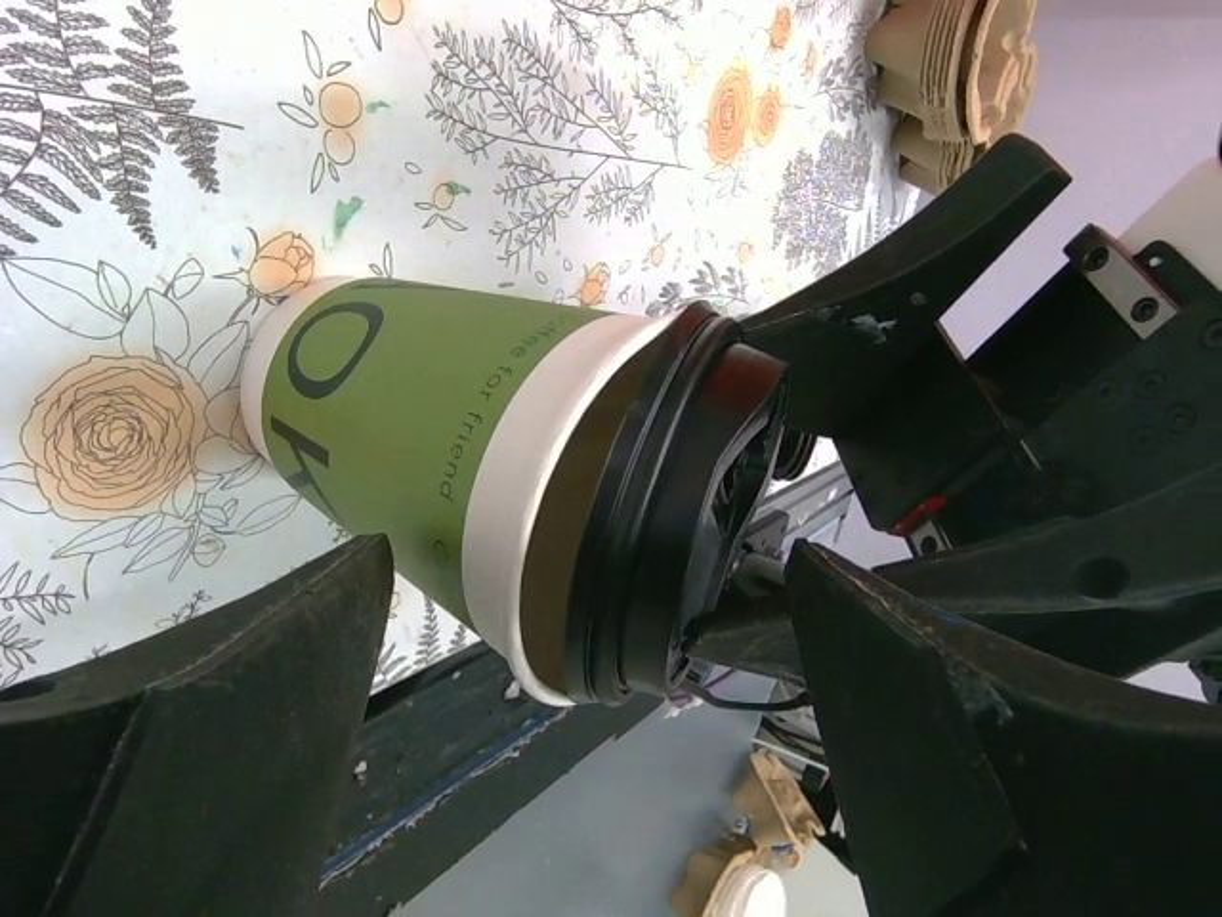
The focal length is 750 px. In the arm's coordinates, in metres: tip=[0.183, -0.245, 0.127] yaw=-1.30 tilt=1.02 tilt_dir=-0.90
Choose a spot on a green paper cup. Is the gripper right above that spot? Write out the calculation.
Green paper cup: pixel (411, 449)
Where the gripper would land: (256, 415)
Offset right in the picture ≈ -0.012 m (as if seen from straight overhead; perspective puts the point's pixel right of the landing spot)
Offset up in the picture ≈ 0.020 m (as if seen from straight overhead; perspective puts the point's pixel below the landing spot)
Picture right, in the arm's axes = (cos(yaw), sin(yaw)) = (cos(-1.30), sin(-1.30)) = (0.267, -0.964)
Picture up, in the arm's axes = (-sin(yaw), cos(yaw)) = (0.964, 0.267)
Move = offset right × picture right + offset up × picture up = -0.012 × (0.267, -0.964) + 0.020 × (0.964, 0.267) = (0.016, 0.017) m
Target = tip + move = (0.183, -0.245) + (0.016, 0.017) = (0.199, -0.228) m
Length of the move = √(0.016² + 0.017²) = 0.023 m
Lined up (within 0.02 m)? 0.023 ≥ 0.02, so no
